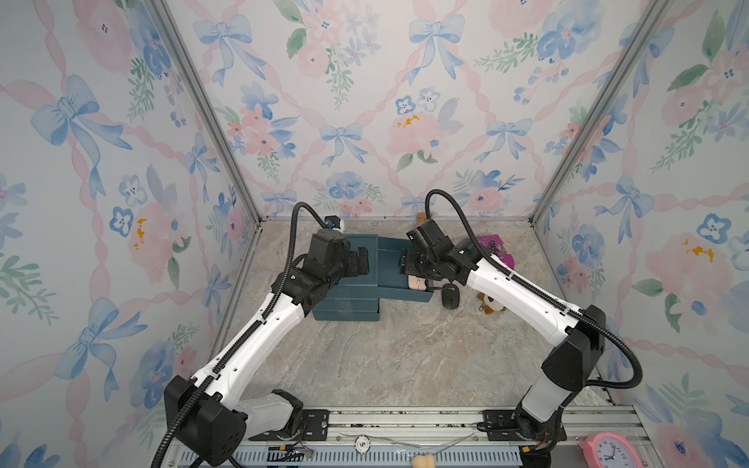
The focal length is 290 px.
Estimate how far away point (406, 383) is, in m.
0.83
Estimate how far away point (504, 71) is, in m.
0.84
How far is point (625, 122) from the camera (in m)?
0.82
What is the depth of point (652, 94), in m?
0.75
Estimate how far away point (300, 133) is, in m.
0.98
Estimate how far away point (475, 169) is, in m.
1.10
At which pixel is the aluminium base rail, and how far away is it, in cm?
(458, 429), 76.7 cm
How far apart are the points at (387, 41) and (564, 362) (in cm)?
85.8
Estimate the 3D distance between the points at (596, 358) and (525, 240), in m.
0.75
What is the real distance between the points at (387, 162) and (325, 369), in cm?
73.0
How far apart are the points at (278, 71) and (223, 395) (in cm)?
84.1
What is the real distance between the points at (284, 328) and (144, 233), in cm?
44.0
